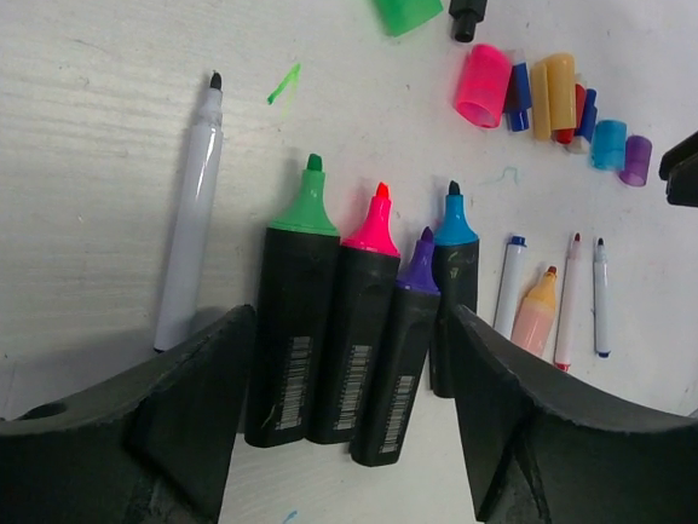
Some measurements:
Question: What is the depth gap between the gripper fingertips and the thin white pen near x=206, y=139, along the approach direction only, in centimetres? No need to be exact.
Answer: 4 centimeters

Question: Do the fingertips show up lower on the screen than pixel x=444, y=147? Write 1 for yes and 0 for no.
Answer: 1

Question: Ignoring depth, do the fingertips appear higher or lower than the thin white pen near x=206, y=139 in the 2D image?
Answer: lower

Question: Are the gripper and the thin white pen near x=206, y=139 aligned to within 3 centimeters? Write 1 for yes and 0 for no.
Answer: 0

